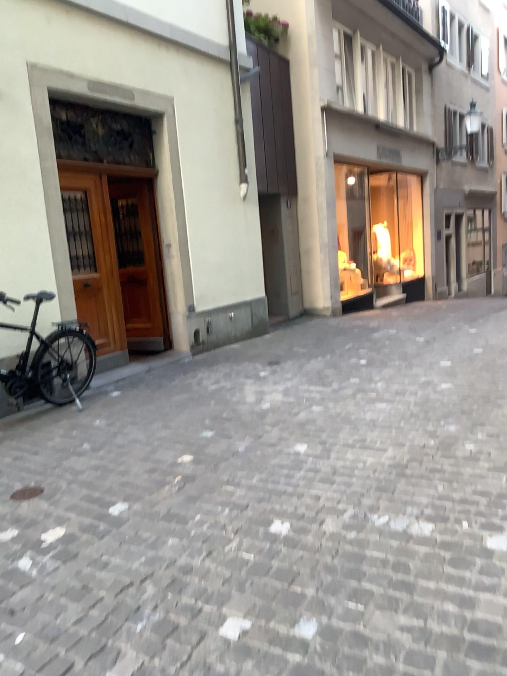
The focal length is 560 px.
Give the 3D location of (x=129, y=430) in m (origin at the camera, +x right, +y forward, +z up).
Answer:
(-0.92, 4.22, -0.75)

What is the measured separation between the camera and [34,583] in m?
2.39

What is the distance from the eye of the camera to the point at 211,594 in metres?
2.19

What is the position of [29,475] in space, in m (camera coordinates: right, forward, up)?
(-1.40, 3.52, -0.91)

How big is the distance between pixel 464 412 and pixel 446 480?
120 centimetres

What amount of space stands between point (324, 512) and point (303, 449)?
0.90 meters

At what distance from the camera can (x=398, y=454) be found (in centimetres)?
338

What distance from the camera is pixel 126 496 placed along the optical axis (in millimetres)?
3145

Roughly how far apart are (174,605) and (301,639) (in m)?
0.53

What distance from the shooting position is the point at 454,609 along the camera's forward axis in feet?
6.38

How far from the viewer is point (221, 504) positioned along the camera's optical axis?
9.71 feet

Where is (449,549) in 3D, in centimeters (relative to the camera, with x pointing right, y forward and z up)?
(81, 231, -90)

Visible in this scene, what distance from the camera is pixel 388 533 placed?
2.49 metres

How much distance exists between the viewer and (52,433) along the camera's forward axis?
4266mm

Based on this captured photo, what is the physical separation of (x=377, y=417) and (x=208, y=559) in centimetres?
207

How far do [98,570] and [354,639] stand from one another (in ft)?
3.83

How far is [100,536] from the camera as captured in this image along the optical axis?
274 cm
